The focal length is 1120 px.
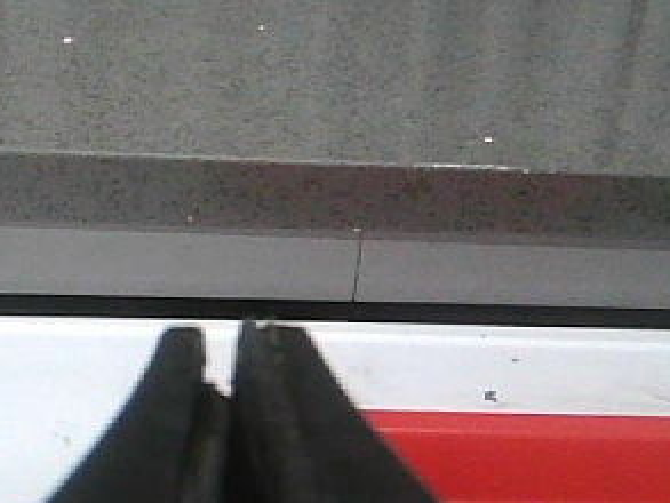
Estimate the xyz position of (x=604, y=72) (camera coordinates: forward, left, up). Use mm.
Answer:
(701, -165, 111)

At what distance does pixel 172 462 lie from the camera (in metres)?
0.09

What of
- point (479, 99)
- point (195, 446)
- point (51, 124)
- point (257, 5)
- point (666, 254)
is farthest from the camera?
point (257, 5)

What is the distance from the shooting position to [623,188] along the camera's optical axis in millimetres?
575

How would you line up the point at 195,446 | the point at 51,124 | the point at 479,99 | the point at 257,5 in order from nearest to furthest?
the point at 195,446 → the point at 51,124 → the point at 479,99 → the point at 257,5

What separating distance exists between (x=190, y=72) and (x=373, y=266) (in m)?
0.16

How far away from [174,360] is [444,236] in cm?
47.7

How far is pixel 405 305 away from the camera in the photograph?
0.61m

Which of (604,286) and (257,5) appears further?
(257,5)

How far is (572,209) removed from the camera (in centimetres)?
58.0

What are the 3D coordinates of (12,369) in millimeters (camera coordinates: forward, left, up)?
(543, 157, -57)

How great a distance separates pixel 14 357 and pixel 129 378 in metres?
0.06

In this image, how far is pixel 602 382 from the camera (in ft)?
1.91

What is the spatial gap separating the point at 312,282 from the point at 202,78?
13.7 cm

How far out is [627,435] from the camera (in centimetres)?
49.7

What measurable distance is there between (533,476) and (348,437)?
0.41 metres

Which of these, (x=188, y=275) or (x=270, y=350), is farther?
(x=188, y=275)

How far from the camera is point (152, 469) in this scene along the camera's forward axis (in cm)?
8.9

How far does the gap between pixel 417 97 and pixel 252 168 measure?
0.13m

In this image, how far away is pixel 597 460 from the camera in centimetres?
49.6

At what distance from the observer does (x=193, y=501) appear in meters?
0.09

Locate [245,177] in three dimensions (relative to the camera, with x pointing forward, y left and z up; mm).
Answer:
(553, 44, 37)
